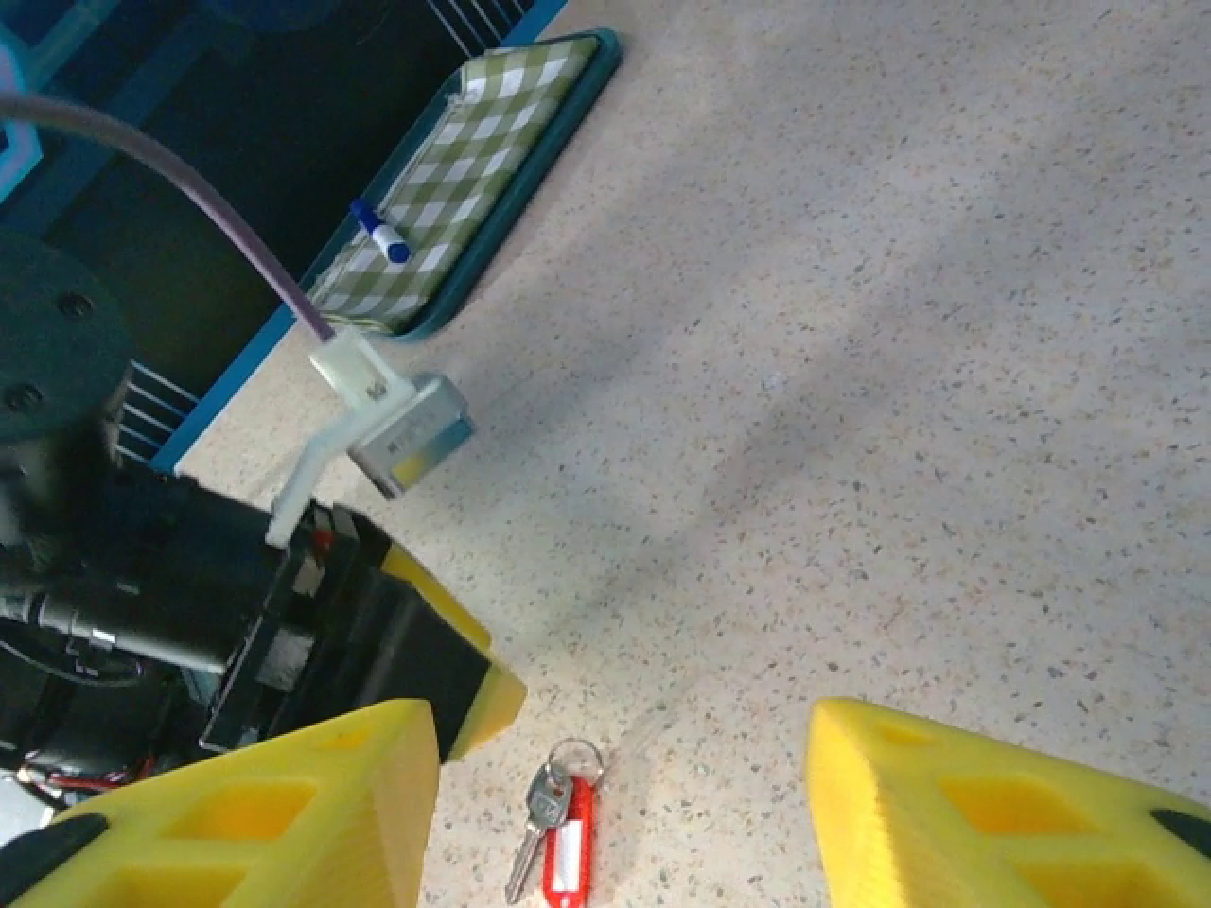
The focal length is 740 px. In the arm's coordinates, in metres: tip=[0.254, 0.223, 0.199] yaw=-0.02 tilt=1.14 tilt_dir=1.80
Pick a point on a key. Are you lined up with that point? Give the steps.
Key: at (549, 799)
Where the gripper would land if it went straight down: (914, 881)
Gap right in the image ≈ -0.135 m
Gap up in the image ≈ 0.036 m
Image right, in the arm's axes = (cos(yaw), sin(yaw)) = (cos(-0.02), sin(-0.02)) = (1.000, -0.020)
Image up, in the arm's axes = (-sin(yaw), cos(yaw)) = (0.020, 1.000)
Move = gap right × image right + gap up × image up = -0.135 × (1.000, -0.020) + 0.036 × (0.020, 1.000) = (-0.134, 0.039) m
New position = tip + move = (0.254, 0.223) + (-0.134, 0.039) = (0.120, 0.262) m
Length of the move = √((-0.134)² + 0.039²) = 0.140 m
Lined up (within 0.02 m)? 0.140 ≥ 0.02, so no
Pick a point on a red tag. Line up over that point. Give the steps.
Red tag: at (570, 842)
Where the gripper would land if it went straight down: (914, 881)
Gap right in the image ≈ -0.125 m
Gap up in the image ≈ 0.019 m
Image right, in the arm's axes = (cos(yaw), sin(yaw)) = (cos(-0.02), sin(-0.02)) = (1.000, -0.020)
Image up, in the arm's axes = (-sin(yaw), cos(yaw)) = (0.020, 1.000)
Move = gap right × image right + gap up × image up = -0.125 × (1.000, -0.020) + 0.019 × (0.020, 1.000) = (-0.125, 0.021) m
New position = tip + move = (0.254, 0.223) + (-0.125, 0.021) = (0.129, 0.244) m
Length of the move = √((-0.125)² + 0.021²) = 0.127 m
Already lined up (within 0.02 m)? 0.127 ≥ 0.02, so no
